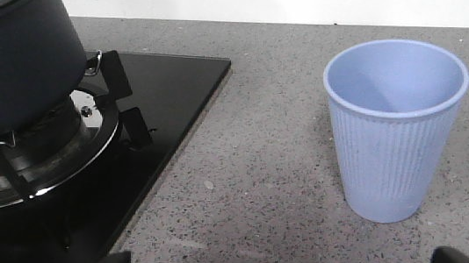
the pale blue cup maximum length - 119 mm.
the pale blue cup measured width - 73 mm.
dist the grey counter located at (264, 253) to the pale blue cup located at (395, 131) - 128 mm.
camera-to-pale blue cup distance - 231 mm.
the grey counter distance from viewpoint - 299 mm.
